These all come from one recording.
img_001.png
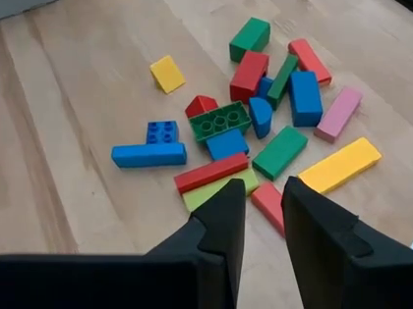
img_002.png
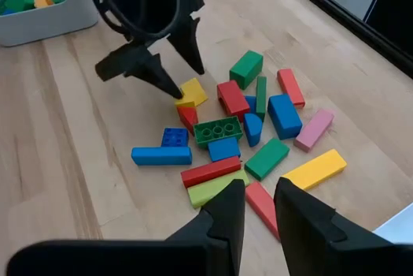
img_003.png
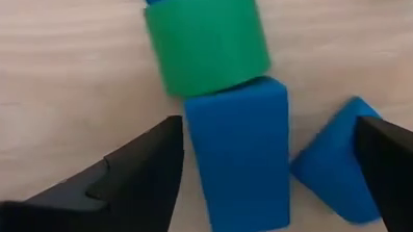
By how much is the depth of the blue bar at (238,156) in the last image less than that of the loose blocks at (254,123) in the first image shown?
24.5 cm

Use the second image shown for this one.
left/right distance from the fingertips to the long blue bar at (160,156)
left 11.3 cm

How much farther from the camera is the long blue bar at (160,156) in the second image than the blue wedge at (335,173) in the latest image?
21.3 cm

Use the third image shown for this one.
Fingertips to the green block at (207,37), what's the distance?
3.6 cm

